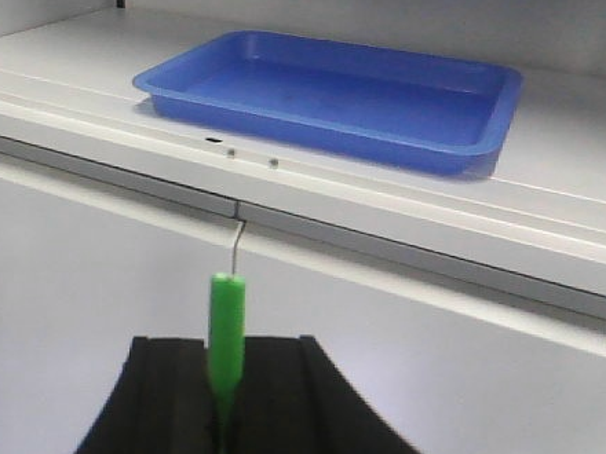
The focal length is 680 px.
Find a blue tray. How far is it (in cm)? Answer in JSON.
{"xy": [426, 112], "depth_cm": 65.6}
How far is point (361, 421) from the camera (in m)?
0.087
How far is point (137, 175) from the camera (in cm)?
60.1
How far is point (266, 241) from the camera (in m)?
0.561
